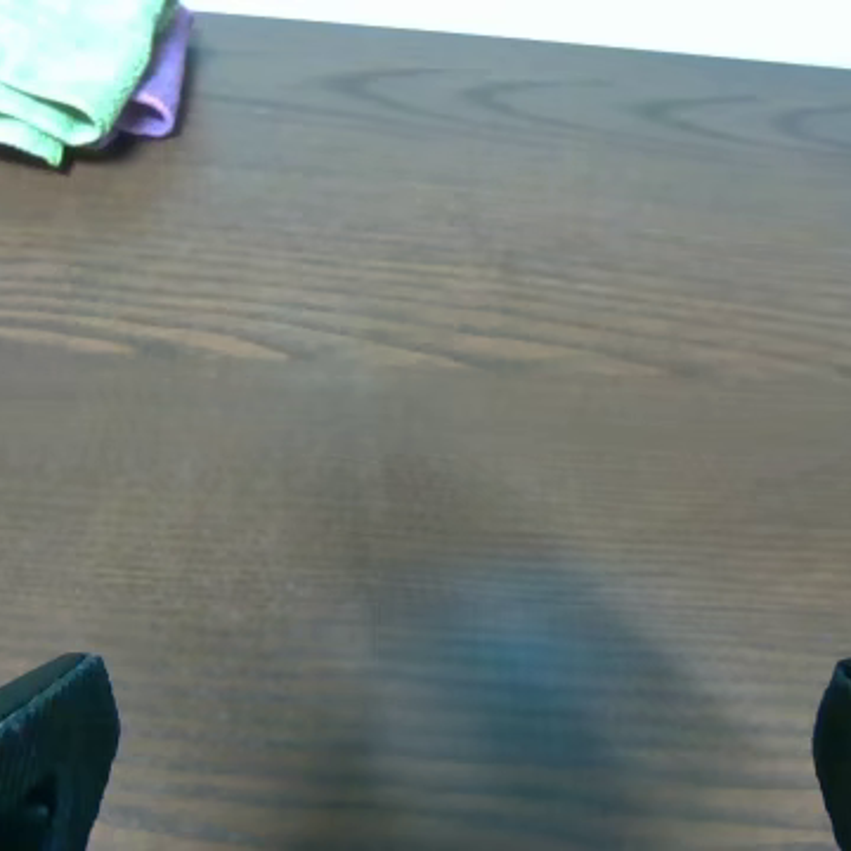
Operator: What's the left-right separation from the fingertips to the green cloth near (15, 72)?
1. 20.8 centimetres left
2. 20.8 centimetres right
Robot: 1.
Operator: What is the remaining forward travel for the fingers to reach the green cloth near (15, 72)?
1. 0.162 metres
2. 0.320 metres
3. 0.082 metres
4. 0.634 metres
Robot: 2.
